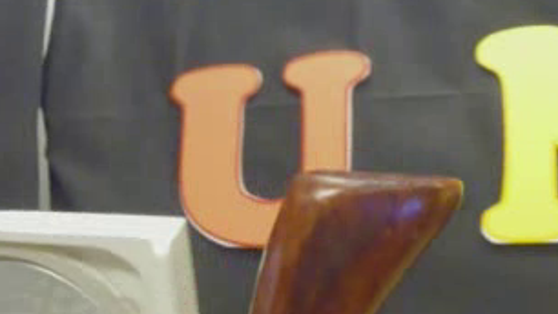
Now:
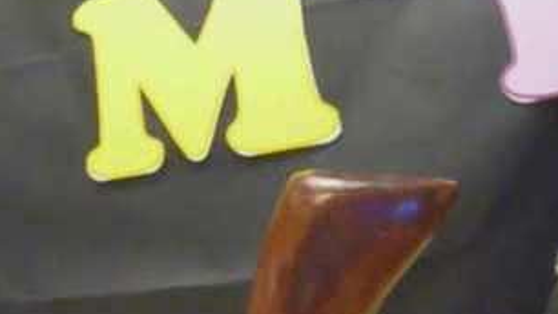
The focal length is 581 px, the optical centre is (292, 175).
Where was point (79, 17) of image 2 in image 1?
[484, 51]
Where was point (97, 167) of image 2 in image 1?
[494, 226]
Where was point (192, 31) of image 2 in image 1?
out of view
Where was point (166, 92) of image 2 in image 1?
out of view
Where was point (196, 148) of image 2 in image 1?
out of view
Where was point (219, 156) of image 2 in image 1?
out of view
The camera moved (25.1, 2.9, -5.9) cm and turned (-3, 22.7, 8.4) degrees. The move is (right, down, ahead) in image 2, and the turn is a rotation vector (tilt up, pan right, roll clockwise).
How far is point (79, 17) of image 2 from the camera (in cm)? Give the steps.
In image 1: (484, 51)
Lens distortion: too large to triangulate
Estimated depth ≈ 79.5 cm
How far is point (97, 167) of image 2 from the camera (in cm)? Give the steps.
In image 1: (494, 226)
Lens distortion: too large to triangulate
Estimated depth ≈ 78.0 cm
